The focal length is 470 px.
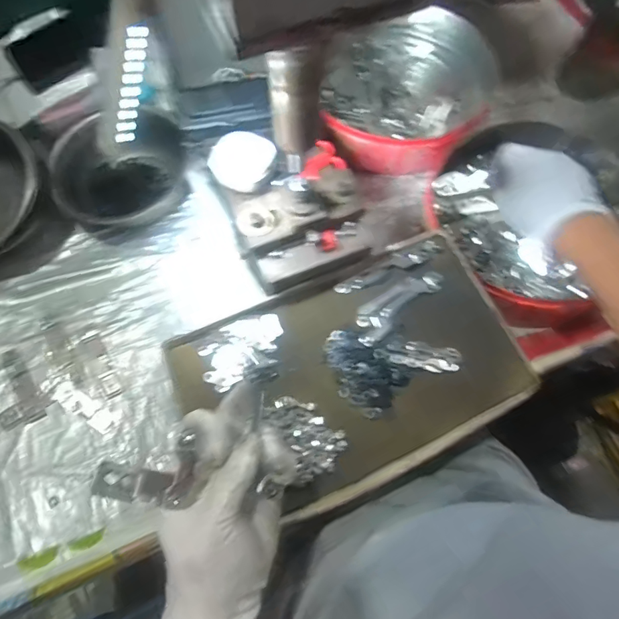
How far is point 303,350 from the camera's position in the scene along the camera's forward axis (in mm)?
452

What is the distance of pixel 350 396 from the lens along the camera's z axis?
434 mm

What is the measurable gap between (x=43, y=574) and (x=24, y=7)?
0.684 metres

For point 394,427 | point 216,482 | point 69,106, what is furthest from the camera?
point 69,106

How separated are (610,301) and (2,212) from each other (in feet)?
2.216

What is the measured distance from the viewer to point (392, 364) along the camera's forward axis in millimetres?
442

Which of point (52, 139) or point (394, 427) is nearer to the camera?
point (394, 427)

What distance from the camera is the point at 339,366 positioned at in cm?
44.4

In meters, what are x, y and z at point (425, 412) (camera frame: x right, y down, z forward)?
(0.104, 0.093, 0.425)

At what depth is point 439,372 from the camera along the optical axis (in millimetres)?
440

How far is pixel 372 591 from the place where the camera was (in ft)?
1.127

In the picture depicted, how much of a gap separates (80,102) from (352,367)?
1.476 ft

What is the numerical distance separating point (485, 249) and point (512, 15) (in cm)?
37.3

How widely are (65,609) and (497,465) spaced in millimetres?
1022

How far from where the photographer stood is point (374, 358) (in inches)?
17.52

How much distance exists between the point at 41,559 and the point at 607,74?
2.939 feet

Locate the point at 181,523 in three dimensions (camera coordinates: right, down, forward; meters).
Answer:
(-0.075, 0.126, 0.277)

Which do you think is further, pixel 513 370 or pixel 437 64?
pixel 437 64

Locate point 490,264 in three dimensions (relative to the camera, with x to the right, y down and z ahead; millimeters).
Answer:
(215, -54, 560)

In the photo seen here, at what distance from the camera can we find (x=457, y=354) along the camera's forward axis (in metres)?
0.446

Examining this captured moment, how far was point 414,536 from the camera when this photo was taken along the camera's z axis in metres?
0.378

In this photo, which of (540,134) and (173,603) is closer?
(173,603)

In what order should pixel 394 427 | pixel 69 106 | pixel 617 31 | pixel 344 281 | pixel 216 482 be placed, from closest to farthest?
pixel 216 482 → pixel 394 427 → pixel 344 281 → pixel 69 106 → pixel 617 31
